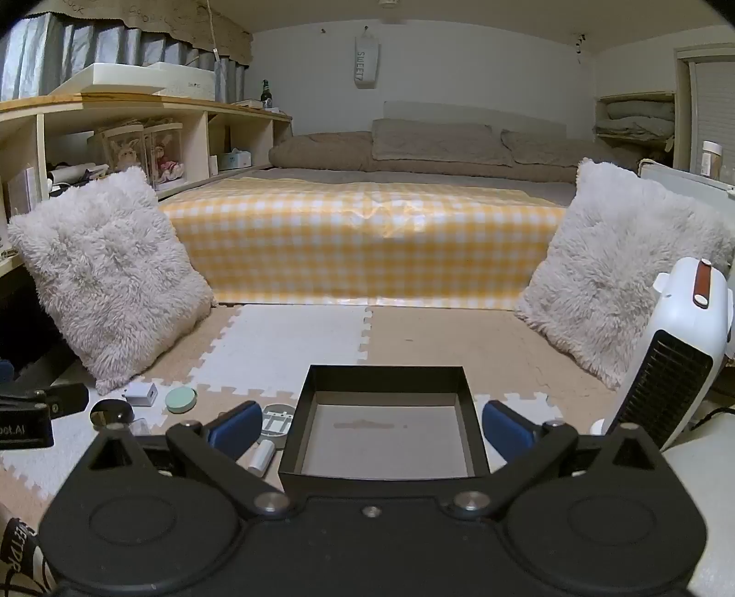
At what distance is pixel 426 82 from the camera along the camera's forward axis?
1.67 meters

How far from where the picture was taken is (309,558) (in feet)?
0.14

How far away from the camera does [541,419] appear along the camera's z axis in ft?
1.39

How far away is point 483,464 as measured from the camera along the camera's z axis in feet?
0.95

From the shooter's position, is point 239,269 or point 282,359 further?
point 239,269

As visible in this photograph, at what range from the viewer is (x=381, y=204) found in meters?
0.64

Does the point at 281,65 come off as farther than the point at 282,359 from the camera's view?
Yes

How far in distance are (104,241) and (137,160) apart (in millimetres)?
504

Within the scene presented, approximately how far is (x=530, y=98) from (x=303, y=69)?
4.649ft

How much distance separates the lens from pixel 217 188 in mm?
843

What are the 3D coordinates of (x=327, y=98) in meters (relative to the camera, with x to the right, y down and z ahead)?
(-0.289, -1.324, 1.734)

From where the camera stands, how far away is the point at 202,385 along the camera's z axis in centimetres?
49.7

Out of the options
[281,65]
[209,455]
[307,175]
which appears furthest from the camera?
[281,65]

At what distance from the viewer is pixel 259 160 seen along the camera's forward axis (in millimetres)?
1579

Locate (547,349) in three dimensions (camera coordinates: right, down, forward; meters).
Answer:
(0.321, 0.059, 0.582)

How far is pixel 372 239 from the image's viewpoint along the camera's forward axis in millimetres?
642

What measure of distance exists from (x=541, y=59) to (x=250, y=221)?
2107 millimetres

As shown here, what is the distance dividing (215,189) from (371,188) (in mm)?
432

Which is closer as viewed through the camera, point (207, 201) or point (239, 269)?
point (207, 201)

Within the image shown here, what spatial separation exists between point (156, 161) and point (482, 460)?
45.36 inches

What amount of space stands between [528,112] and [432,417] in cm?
209.9

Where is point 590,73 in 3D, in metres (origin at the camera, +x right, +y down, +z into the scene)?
(1.405, -1.603, 1.467)

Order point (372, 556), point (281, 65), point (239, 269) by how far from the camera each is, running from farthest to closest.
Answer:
point (281, 65) > point (239, 269) > point (372, 556)
